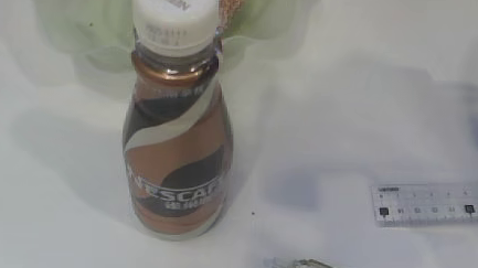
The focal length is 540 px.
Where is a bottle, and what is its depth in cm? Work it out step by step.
Pixel: (178, 143)
Edge pixels: (130, 107), (223, 98)
Apparent size = √((223 - 130)² + (107 - 98)²) = 93 px
Physical size ≈ 4.2 cm
Distance = focal length · physical size / apparent size = 540 · 4.2 / 93 = 24.4 cm
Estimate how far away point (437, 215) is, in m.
0.335
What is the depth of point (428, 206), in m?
0.338
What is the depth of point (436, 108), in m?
0.378
